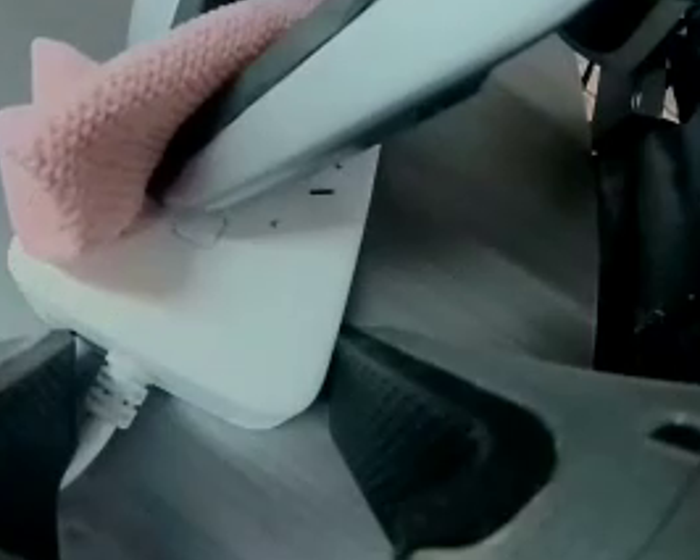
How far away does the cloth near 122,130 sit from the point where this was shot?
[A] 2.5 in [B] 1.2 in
[A]
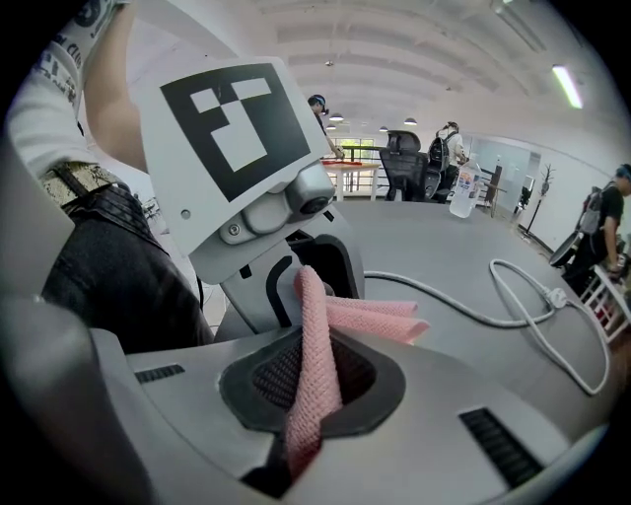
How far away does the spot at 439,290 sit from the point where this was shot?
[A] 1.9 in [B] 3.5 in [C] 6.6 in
[C]
